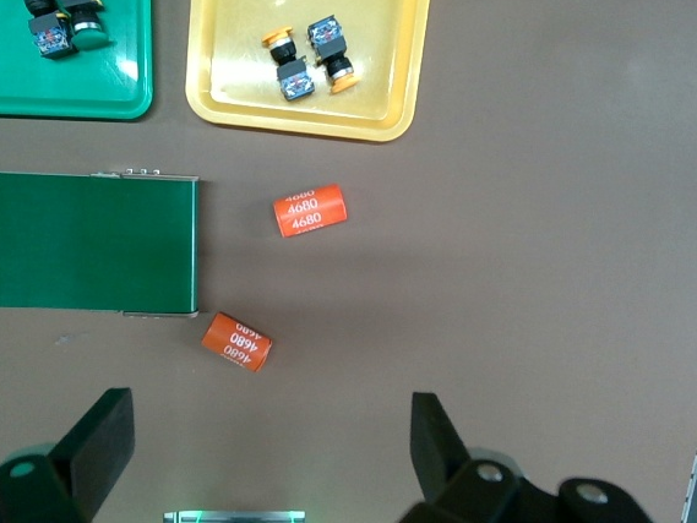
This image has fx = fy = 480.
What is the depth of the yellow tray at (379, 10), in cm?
54.3
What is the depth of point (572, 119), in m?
0.594
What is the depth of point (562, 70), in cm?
58.3
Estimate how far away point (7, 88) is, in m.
0.551
